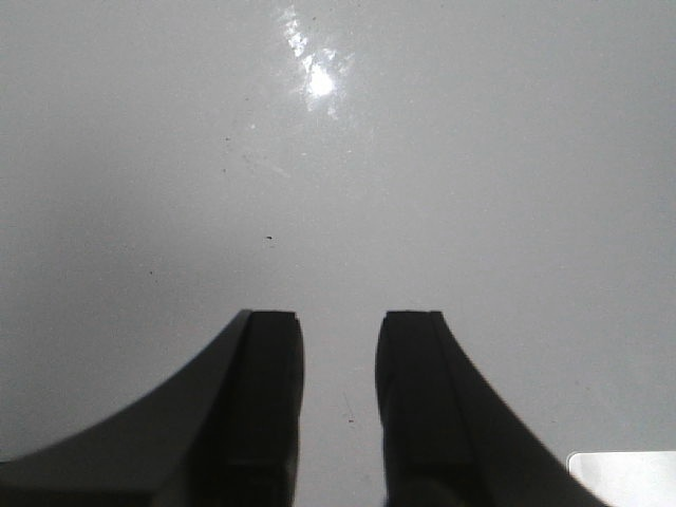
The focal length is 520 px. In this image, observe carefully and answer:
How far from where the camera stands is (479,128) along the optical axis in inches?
12.47

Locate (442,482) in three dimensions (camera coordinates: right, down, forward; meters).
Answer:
(0.014, 0.033, 0.068)

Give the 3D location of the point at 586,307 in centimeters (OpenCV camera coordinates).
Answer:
(13.6, 4.3, 28.6)

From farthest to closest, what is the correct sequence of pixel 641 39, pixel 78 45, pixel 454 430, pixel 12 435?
pixel 78 45 → pixel 641 39 → pixel 12 435 → pixel 454 430

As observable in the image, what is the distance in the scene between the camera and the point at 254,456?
2.82 inches

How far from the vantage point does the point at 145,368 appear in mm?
300

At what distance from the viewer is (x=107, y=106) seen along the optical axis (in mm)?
344

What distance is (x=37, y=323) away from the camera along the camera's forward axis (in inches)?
12.30

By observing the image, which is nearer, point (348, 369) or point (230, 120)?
point (348, 369)

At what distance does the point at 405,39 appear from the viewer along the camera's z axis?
0.34m

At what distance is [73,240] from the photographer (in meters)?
0.32

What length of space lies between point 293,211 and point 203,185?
6.0 centimetres

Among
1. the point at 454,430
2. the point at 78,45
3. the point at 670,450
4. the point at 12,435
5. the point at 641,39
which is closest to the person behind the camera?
the point at 454,430

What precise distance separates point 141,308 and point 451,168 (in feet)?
0.67

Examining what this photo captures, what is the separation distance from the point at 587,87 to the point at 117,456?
0.33m

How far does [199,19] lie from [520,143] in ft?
0.74

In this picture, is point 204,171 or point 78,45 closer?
point 204,171

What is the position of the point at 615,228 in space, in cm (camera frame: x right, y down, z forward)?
(15.6, -0.1, 29.5)

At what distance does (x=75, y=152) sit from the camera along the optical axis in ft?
1.11

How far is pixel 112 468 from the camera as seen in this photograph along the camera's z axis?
0.06m

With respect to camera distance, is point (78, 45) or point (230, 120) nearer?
point (230, 120)

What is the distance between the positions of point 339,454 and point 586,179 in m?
0.21

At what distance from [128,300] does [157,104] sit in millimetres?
128
